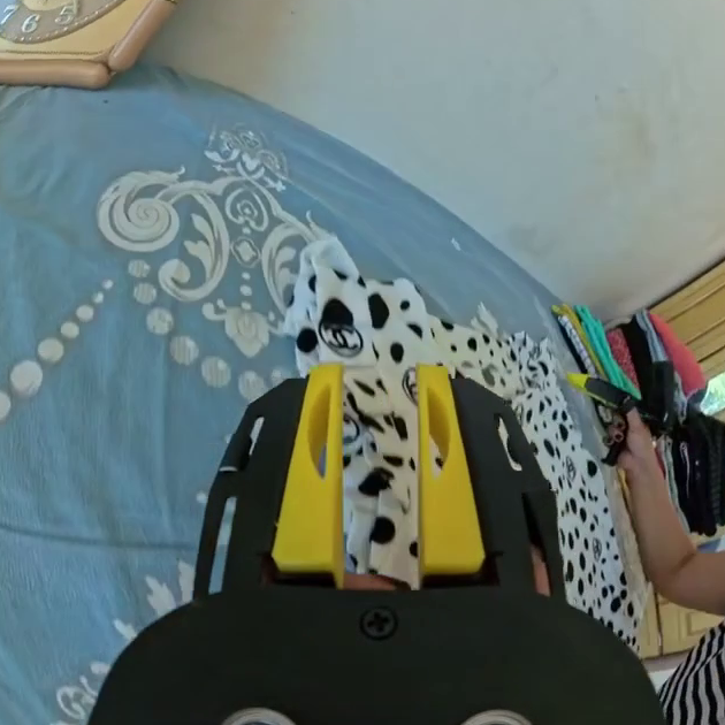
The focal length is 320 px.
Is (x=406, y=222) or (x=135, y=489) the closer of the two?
(x=135, y=489)

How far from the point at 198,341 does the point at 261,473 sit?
0.17 m

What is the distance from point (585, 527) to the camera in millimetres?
448

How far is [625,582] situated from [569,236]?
102.6 cm

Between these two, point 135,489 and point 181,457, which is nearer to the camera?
point 135,489

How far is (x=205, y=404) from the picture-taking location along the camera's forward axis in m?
0.20

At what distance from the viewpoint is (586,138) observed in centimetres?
57.0

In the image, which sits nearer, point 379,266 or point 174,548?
point 174,548

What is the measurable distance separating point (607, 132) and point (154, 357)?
1021 mm

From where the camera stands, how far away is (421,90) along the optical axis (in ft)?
1.57

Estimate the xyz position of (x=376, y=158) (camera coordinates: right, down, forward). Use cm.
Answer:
(2.6, -43.1, 60.5)

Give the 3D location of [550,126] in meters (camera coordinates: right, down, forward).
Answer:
(0.423, -0.554, 0.548)

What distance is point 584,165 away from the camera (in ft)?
2.12

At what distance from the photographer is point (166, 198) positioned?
25.4 centimetres

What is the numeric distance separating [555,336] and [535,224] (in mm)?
348

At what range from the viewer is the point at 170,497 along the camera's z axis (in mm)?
161

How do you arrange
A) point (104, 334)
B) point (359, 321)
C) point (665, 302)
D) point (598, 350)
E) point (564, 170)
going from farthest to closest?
point (665, 302)
point (598, 350)
point (564, 170)
point (359, 321)
point (104, 334)

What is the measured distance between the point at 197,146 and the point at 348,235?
0.734 ft

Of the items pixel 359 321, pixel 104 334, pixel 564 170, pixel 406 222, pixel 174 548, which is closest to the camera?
pixel 174 548

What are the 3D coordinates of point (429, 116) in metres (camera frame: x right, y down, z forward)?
(0.128, -0.495, 0.532)

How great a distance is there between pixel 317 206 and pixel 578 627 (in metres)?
0.45

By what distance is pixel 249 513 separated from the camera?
0.07 meters

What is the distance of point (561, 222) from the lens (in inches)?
33.05
